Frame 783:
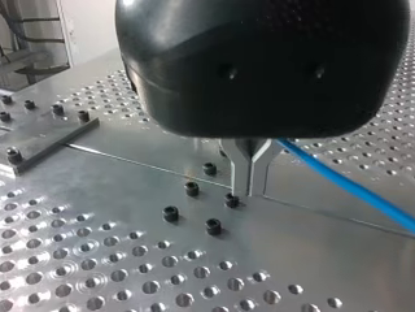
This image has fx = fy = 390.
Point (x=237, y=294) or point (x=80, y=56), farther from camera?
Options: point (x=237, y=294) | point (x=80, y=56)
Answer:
point (x=80, y=56)
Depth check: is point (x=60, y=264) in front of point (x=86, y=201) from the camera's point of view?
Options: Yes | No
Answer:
Yes
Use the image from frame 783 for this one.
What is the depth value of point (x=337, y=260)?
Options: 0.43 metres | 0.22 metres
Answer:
0.22 metres
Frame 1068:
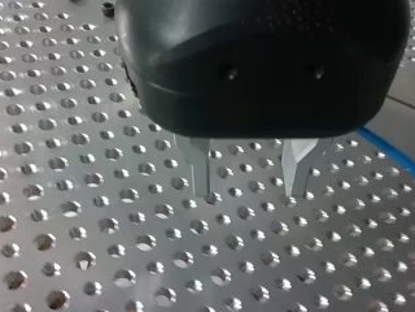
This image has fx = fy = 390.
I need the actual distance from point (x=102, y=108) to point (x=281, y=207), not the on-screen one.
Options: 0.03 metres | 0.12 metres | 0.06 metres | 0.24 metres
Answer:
0.12 metres
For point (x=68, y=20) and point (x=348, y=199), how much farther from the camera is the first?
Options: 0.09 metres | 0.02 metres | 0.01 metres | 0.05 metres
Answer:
0.05 metres
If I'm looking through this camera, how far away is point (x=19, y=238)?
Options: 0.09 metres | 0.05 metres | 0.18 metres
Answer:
0.18 metres
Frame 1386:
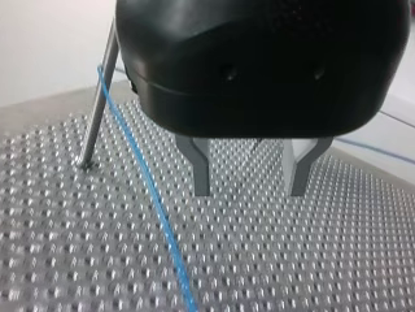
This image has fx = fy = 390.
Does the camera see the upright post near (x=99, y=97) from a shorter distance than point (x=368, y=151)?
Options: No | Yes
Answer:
Yes
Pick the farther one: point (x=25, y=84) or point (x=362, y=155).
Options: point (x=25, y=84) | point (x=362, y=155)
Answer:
point (x=25, y=84)
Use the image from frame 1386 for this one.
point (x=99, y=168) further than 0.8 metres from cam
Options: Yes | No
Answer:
No
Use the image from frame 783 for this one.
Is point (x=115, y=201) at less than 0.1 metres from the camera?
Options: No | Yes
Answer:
No
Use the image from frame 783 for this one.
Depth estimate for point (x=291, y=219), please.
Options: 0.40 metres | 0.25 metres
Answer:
0.25 metres
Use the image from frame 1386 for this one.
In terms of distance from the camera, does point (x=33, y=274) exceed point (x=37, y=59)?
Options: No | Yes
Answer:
No
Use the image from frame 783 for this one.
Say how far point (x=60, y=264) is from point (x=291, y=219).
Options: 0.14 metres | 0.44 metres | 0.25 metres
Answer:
0.14 metres
